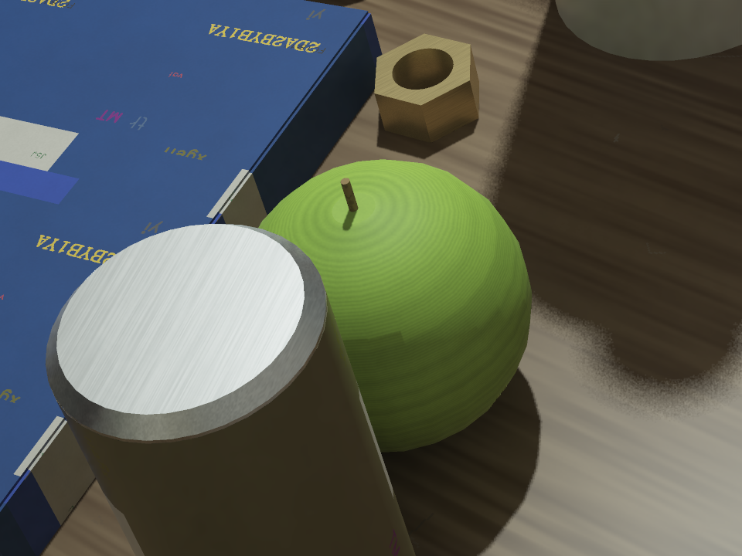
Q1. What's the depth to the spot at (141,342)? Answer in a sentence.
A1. From the lens, the spot at (141,342) is about 0.438 meters away.

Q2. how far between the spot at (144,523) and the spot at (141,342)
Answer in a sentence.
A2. distance from the spot at (144,523) to the spot at (141,342) is roughly 0.044 meters

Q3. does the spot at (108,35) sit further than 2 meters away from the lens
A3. No.

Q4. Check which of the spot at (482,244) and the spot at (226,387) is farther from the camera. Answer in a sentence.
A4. Of the two, the spot at (482,244) and the spot at (226,387), the farther is the spot at (482,244).

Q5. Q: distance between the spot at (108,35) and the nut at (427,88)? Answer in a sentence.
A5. The straight-line distance between the spot at (108,35) and the nut at (427,88) is 0.120 meters.

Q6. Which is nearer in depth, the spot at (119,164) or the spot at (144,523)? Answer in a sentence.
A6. In the depth comparison of the spot at (119,164) and the spot at (144,523), the closer one is the spot at (144,523).

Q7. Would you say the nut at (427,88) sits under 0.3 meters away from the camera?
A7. No.

